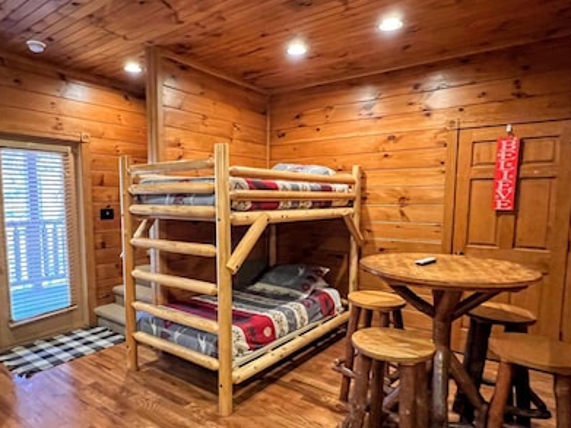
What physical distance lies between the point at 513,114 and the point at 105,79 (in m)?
3.83

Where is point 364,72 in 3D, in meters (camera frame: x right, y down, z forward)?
(0.73, -1.35, 3.87)

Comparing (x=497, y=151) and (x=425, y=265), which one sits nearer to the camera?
(x=425, y=265)

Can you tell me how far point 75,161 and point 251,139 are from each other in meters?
1.88

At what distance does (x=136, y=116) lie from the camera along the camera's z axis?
4.33m

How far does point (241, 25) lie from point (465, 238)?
2523mm

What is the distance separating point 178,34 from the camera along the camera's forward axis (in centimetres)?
293

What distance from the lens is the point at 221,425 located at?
7.30ft

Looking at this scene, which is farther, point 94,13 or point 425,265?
point 94,13

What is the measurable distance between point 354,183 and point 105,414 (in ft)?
9.43

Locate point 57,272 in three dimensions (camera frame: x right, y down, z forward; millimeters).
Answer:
(-2356, 611, 3664)

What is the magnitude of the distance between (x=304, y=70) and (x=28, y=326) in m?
3.65

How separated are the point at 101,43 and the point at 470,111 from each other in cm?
313

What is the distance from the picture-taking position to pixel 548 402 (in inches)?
108

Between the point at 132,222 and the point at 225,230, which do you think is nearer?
the point at 225,230

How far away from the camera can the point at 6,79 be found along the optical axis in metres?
3.18

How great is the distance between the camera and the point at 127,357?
9.84 ft

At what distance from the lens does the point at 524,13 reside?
279 cm

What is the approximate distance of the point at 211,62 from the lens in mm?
3538

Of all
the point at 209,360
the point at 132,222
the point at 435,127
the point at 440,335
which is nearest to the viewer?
the point at 440,335

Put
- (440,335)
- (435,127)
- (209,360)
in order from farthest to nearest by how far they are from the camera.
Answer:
1. (435,127)
2. (209,360)
3. (440,335)

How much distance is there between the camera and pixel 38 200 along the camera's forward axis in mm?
3487

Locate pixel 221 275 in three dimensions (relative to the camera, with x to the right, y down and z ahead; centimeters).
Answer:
(-42, 39, 233)
